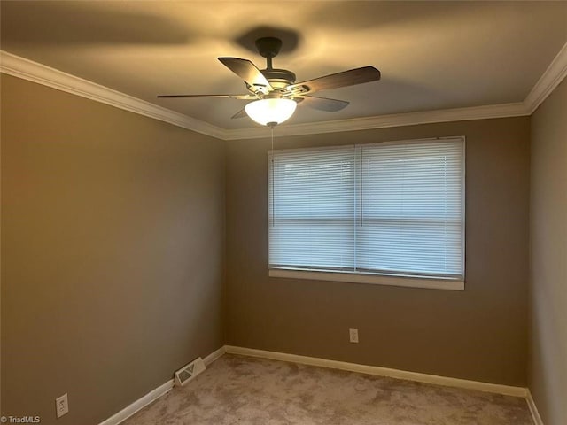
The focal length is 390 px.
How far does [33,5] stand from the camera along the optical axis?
157 cm

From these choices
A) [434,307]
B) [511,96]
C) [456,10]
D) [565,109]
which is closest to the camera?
[456,10]

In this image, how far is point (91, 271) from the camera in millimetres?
2635

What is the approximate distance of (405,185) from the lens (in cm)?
346

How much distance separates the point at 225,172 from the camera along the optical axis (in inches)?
164

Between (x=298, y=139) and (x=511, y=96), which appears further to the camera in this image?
(x=298, y=139)

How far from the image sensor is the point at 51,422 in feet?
7.75

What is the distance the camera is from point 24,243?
7.26ft

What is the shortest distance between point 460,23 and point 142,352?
303 centimetres

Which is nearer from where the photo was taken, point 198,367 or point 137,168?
point 137,168

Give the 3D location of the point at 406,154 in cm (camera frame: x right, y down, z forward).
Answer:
(109, -52, 345)

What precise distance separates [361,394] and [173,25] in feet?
9.81

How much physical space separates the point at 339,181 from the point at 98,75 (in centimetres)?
219

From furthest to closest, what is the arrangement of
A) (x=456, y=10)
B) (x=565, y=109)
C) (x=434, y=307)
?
(x=434, y=307) → (x=565, y=109) → (x=456, y=10)

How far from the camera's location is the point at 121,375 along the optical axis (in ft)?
9.42

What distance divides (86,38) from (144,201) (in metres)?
1.42

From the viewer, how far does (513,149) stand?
10.3ft

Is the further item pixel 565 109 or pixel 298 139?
pixel 298 139

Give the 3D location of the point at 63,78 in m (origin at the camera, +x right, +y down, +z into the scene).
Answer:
(-1.36, -0.83, 2.39)

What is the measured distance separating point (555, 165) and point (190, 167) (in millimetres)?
2812

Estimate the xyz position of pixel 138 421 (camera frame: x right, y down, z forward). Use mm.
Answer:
(-1058, 1530, 2832)

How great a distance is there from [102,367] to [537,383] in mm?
3112

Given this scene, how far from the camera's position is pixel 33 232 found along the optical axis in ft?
7.42
